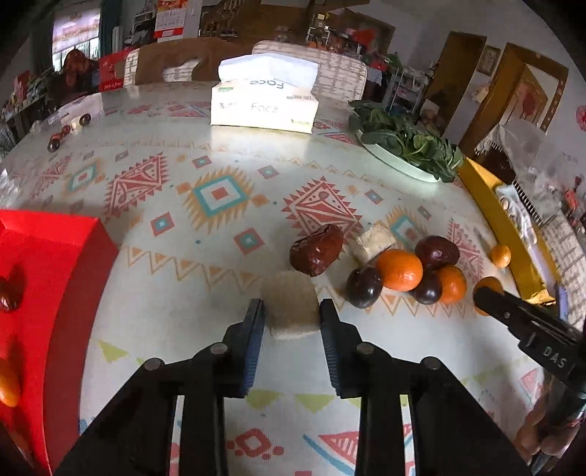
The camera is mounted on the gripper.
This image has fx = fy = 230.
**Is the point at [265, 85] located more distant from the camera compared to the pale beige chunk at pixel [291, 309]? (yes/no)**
yes

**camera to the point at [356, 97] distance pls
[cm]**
65.3

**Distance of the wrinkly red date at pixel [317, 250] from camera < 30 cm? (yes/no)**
yes

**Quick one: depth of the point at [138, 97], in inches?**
12.9

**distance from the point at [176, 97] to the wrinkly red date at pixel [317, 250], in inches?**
17.0

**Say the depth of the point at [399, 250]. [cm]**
14.2

